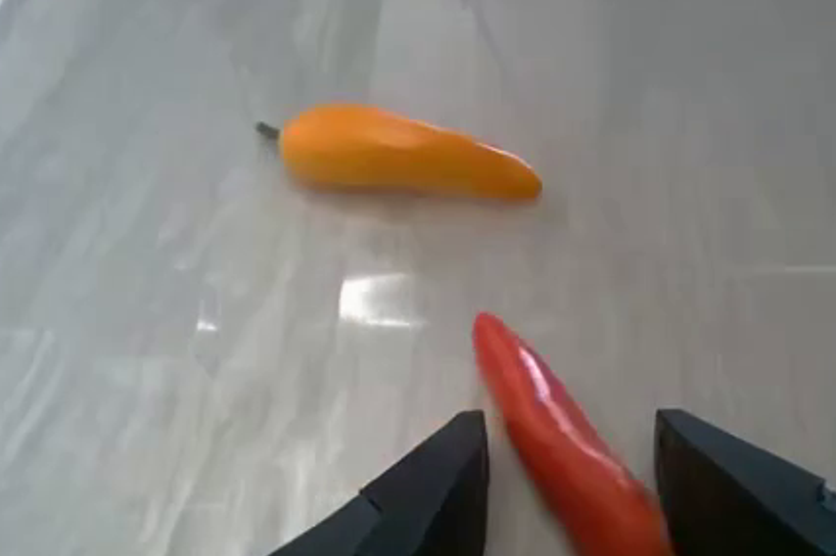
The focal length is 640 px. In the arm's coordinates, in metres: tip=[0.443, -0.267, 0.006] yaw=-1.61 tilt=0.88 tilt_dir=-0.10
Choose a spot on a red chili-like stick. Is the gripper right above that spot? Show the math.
Red chili-like stick: pixel (605, 508)
Where the gripper would land: (567, 447)
Offset right in the image ≈ 0.005 m
Offset up in the image ≈ -0.013 m
Image right, in the arm's axes = (cos(yaw), sin(yaw)) = (cos(-1.61), sin(-1.61)) = (-0.039, -0.999)
Image up, in the arm's axes = (-sin(yaw), cos(yaw)) = (0.999, -0.039)
Move = offset right · image right + offset up · image up = 0.005 · (-0.039, -0.999) + (-0.013) · (0.999, -0.039) = (-0.013, -0.004) m
New position = tip + move = (0.443, -0.267) + (-0.013, -0.004) = (0.430, -0.271) m
Length of the move = √((-0.013)² + (-0.004)²) = 0.014 m
Lined up (within 0.02 m)? 0.014 < 0.02, so yes
